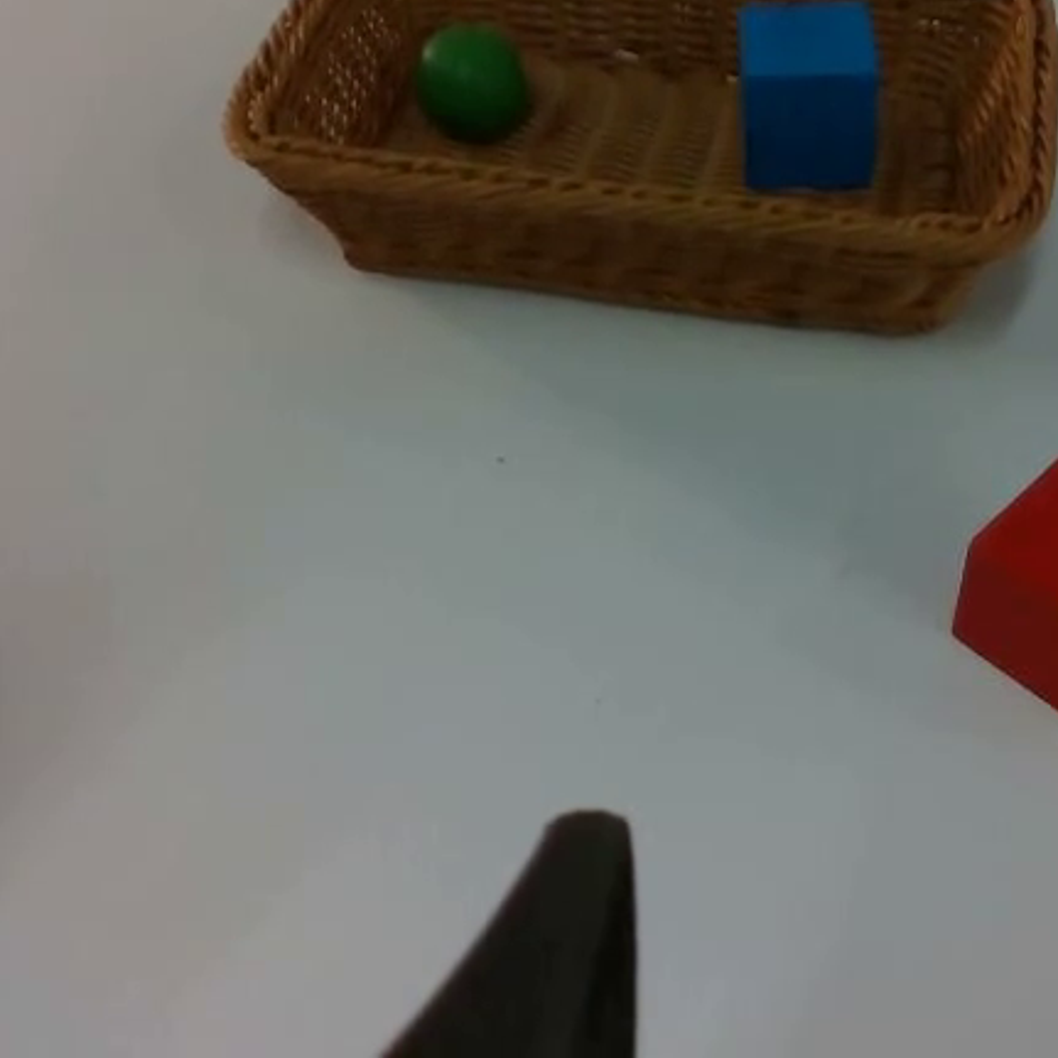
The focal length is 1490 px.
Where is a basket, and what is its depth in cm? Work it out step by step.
Location: (649, 258)
Edges: (243, 73), (1053, 158)
Size in the image = √((1053 − 243)² + (158 − 73)²) = 814 px
Physical size ≈ 29.5 cm
Depth = focal length × physical size ÷ size in the image = 1490 × 29.5 ÷ 814 = 54.0 cm
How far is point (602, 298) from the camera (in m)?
0.567
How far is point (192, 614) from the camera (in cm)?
47.8
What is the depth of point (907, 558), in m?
0.493
